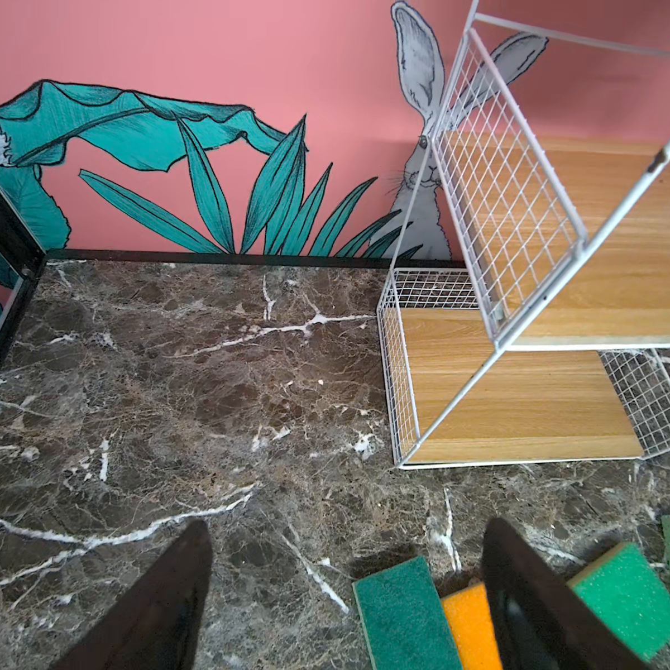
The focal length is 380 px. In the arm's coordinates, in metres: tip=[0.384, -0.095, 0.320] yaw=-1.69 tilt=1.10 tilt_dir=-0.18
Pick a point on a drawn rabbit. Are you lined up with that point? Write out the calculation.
Drawn rabbit: pixel (423, 77)
Going straight down, the gripper lands at: (297, 597)
Error right in the picture ≈ 0.099 m
Error up in the picture ≈ 0.418 m
Picture right, in the arm's axes = (cos(yaw), sin(yaw)) = (cos(-1.69), sin(-1.69)) = (-0.119, -0.993)
Picture up, in the arm's axes = (-sin(yaw), cos(yaw)) = (0.993, -0.119)
Move = error right · picture right + error up · picture up = 0.099 · (-0.119, -0.993) + 0.418 · (0.993, -0.119) = (0.403, -0.148) m
New position = tip + move = (0.384, -0.095) + (0.403, -0.148) = (0.787, -0.243) m
Distance to move = √(0.403² + (-0.148)²) = 0.429 m
Lined up (within 0.02 m)? 0.429 ≥ 0.02, so no
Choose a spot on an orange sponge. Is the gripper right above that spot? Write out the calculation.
Orange sponge: pixel (468, 615)
Going straight down, the gripper lands at: (297, 597)
Error right in the picture ≈ 0.150 m
Error up in the picture ≈ -0.013 m
Picture right, in the arm's axes = (cos(yaw), sin(yaw)) = (cos(-1.69), sin(-1.69)) = (-0.119, -0.993)
Picture up, in the arm's axes = (-sin(yaw), cos(yaw)) = (0.993, -0.119)
Move = error right · picture right + error up · picture up = 0.150 · (-0.119, -0.993) + (-0.013) · (0.993, -0.119) = (-0.031, -0.147) m
New position = tip + move = (0.384, -0.095) + (-0.031, -0.147) = (0.353, -0.242) m
Distance to move = √((-0.031)² + (-0.147)²) = 0.150 m
Lined up (within 0.02 m)? 0.150 ≥ 0.02, so no
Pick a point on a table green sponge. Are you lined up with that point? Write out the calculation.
Table green sponge: pixel (620, 589)
Going straight down, the gripper lands at: (297, 597)
Error right in the picture ≈ 0.304 m
Error up in the picture ≈ 0.003 m
Picture right, in the arm's axes = (cos(yaw), sin(yaw)) = (cos(-1.69), sin(-1.69)) = (-0.119, -0.993)
Picture up, in the arm's axes = (-sin(yaw), cos(yaw)) = (0.993, -0.119)
Move = error right · picture right + error up · picture up = 0.304 · (-0.119, -0.993) + 0.003 · (0.993, -0.119) = (-0.033, -0.302) m
New position = tip + move = (0.384, -0.095) + (-0.033, -0.302) = (0.351, -0.397) m
Distance to move = √((-0.033)² + (-0.302)²) = 0.304 m
Lined up (within 0.02 m)? 0.304 ≥ 0.02, so no
